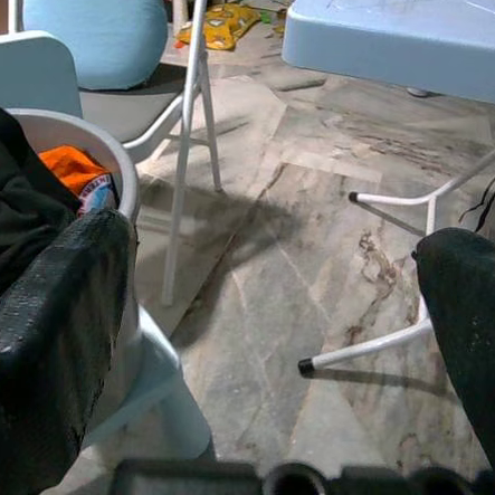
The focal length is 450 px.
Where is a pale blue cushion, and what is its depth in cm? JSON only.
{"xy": [102, 3], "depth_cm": 84.5}
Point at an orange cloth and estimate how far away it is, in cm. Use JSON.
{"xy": [72, 165], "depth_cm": 47.7}
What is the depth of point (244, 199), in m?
1.268
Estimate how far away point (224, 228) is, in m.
1.190
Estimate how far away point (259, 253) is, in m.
1.136
